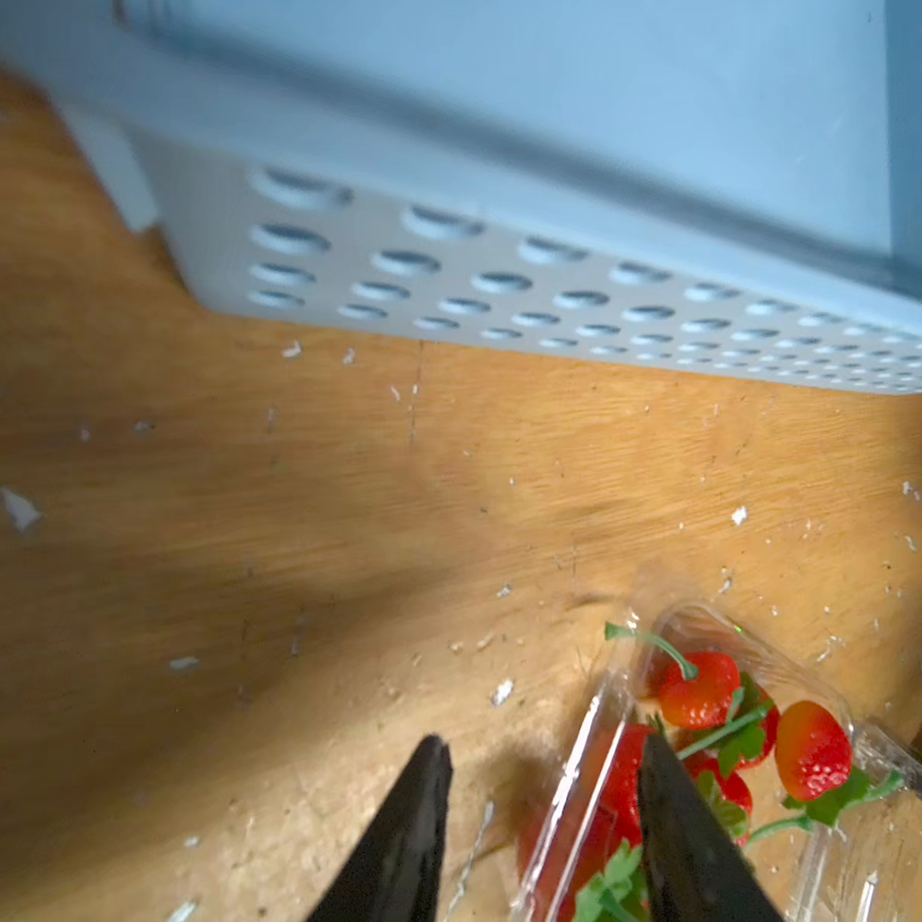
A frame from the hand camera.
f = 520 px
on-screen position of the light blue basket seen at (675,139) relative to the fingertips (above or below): above
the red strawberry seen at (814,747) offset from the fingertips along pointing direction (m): 0.052
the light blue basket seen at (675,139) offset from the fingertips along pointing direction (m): 0.131
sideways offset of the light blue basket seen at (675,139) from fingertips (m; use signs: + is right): 0.050
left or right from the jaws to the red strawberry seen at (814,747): right
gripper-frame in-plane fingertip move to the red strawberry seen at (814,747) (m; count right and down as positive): (0.098, 0.070)
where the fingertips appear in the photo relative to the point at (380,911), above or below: above
